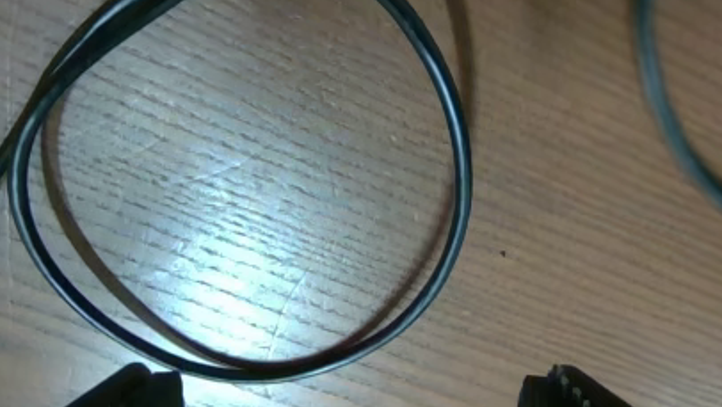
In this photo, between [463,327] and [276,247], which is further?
[463,327]

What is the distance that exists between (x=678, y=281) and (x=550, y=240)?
0.051 meters

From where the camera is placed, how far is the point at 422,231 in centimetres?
17.9

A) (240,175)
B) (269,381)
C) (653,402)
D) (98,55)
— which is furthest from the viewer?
(653,402)

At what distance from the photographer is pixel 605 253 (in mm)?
189

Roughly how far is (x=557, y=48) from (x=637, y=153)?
1.70 inches

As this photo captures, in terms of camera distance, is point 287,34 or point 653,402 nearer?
point 287,34

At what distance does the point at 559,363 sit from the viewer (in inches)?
8.17

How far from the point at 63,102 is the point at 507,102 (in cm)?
12.1

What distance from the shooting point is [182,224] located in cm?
17.0

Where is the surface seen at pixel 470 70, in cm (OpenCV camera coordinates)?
(3.0, -3.7, 15.8)

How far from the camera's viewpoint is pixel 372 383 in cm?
20.4

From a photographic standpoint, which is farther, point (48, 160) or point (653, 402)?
point (653, 402)

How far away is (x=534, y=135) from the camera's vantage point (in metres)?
0.168

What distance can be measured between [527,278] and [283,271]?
0.260ft

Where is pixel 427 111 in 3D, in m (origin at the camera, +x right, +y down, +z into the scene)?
(0.019, -0.026, 0.162)

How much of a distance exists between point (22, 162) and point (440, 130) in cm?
11.4

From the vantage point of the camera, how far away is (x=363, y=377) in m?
0.202

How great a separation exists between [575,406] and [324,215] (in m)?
0.102

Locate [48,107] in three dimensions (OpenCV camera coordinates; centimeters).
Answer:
(-8.1, -2.5, 14.7)

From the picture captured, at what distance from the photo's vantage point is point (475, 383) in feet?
0.683

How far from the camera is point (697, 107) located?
6.66 inches

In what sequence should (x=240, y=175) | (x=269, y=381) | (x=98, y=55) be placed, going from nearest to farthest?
(x=98, y=55)
(x=240, y=175)
(x=269, y=381)
